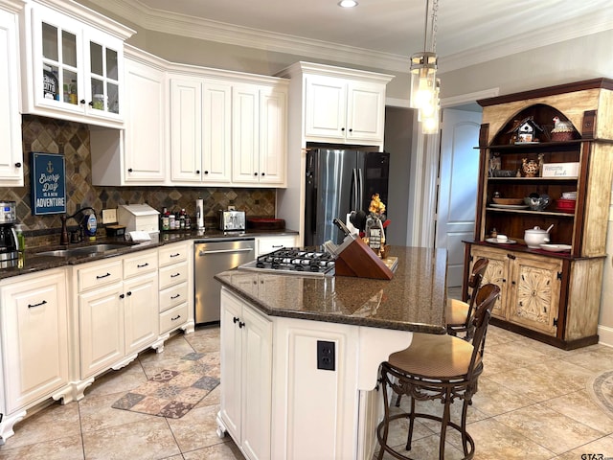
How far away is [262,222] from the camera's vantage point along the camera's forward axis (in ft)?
15.6

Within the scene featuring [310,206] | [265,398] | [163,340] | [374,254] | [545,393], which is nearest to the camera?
[265,398]

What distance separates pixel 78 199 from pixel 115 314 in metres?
1.11

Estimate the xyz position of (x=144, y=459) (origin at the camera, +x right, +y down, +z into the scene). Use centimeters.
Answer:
(-83, 118, 227)

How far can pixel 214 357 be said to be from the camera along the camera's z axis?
3.58 m

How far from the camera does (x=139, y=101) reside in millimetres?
3754

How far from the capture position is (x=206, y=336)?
4.07 meters

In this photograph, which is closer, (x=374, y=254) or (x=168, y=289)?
(x=374, y=254)

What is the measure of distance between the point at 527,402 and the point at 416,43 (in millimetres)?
3813

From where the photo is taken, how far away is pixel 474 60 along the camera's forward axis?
5105mm

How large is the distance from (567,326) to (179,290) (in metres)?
3.44

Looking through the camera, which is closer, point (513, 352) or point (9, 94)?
point (9, 94)

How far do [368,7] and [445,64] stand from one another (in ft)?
6.17

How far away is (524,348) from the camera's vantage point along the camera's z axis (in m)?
3.94

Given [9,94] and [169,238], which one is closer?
[9,94]

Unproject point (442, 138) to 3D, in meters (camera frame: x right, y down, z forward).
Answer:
(1.76, -1.18, 5.72)

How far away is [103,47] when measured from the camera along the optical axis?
10.6 feet

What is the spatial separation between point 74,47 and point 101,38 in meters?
0.27

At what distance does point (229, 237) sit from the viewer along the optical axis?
4207mm

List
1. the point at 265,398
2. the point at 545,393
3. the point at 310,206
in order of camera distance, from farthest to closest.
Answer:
the point at 310,206 → the point at 545,393 → the point at 265,398

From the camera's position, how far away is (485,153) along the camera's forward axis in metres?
4.71

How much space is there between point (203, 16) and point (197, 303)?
9.07 ft

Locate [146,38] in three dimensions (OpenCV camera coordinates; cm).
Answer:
(-155, -184, 426)
